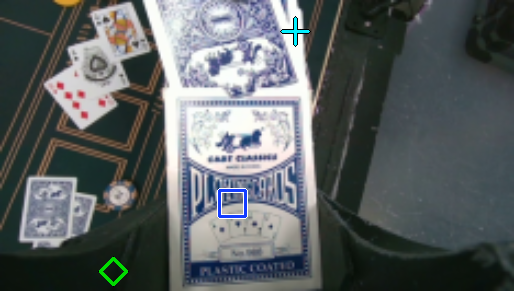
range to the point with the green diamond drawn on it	6.4 centimeters
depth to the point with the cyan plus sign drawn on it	12.5 centimeters
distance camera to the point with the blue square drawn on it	10.9 centimeters
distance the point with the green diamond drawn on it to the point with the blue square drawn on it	5.2 centimeters
